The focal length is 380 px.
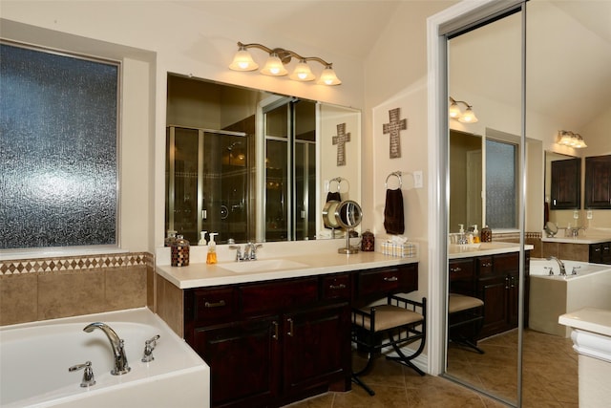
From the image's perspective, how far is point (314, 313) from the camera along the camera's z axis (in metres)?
2.35

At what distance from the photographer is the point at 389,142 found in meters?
3.10

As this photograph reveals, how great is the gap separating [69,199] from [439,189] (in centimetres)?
245

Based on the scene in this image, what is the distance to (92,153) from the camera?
8.11 feet

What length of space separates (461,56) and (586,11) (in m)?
0.75

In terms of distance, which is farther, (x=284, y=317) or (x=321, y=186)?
(x=321, y=186)

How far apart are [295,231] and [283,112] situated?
937 millimetres

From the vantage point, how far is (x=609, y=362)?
868mm

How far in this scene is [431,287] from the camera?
108 inches

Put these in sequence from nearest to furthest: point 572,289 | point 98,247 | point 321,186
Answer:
point 572,289 < point 98,247 < point 321,186

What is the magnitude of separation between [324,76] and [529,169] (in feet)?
5.25

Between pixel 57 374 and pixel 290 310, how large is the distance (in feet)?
4.18

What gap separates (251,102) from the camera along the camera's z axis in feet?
9.32

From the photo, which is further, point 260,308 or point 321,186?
point 321,186

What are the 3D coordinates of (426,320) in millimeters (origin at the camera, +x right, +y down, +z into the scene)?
(868, 837, 2760)

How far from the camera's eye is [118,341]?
69.5 inches

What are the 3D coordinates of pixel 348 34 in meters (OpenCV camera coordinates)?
(0.35, -1.36, 3.09)

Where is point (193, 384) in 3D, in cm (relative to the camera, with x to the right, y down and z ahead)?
(-50, 80, 170)

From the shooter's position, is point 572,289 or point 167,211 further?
point 167,211

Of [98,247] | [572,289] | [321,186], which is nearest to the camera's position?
[572,289]

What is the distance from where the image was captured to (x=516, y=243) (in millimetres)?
2309

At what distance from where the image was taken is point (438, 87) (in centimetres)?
274

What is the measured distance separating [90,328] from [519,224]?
237cm
